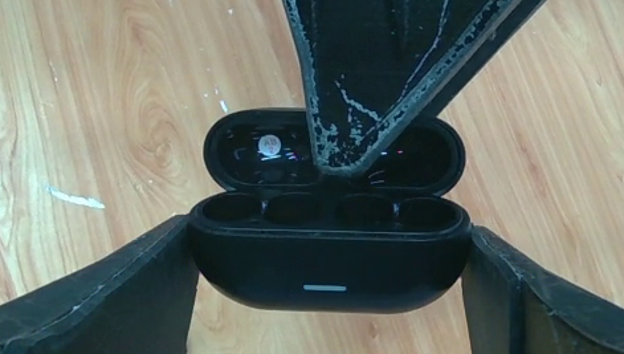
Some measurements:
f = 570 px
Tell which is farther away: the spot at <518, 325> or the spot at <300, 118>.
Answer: spot at <300, 118>
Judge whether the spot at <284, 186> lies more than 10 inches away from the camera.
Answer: nope
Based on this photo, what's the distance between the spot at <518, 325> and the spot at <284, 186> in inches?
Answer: 2.6
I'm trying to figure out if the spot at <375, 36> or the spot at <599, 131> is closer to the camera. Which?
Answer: spot at <375, 36>
